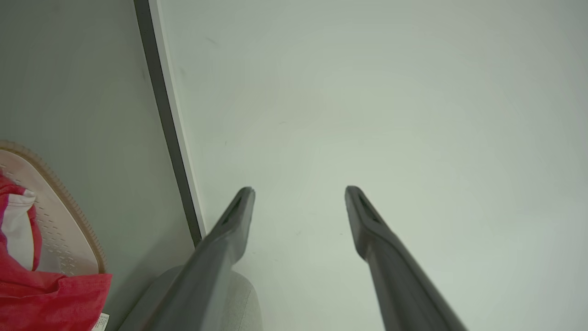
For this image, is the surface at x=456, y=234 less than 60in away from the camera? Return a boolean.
True
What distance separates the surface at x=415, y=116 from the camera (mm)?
599mm
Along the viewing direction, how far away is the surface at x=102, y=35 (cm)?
46.2cm
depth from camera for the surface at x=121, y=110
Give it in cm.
53.3cm
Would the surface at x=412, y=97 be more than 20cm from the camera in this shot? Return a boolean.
True
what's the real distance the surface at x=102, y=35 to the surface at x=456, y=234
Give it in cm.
114.0cm
